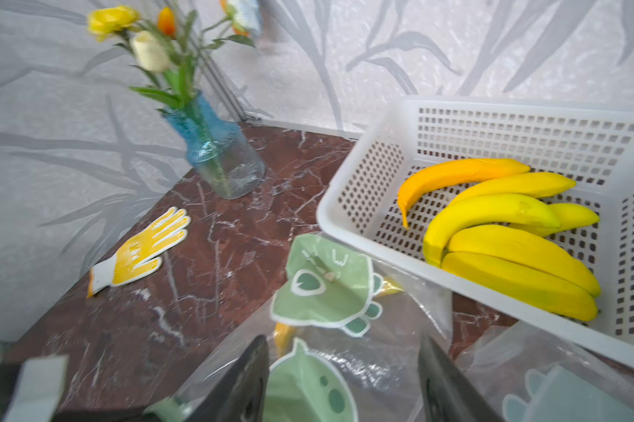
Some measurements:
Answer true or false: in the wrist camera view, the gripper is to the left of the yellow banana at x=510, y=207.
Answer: true
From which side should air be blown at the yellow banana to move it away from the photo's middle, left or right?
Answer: left
